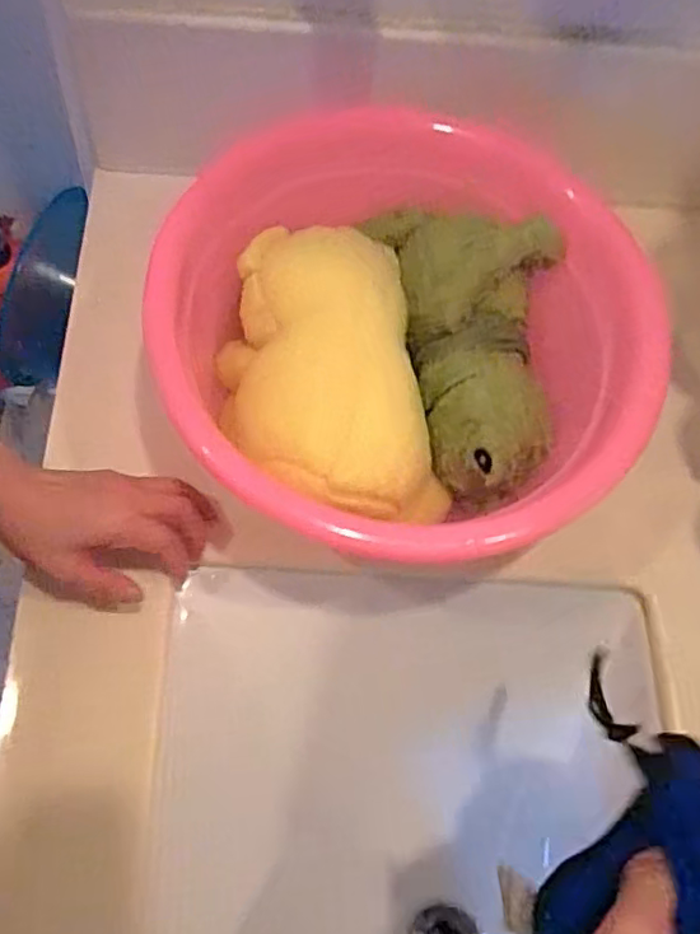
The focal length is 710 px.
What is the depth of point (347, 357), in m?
0.459
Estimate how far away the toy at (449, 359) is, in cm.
50.2
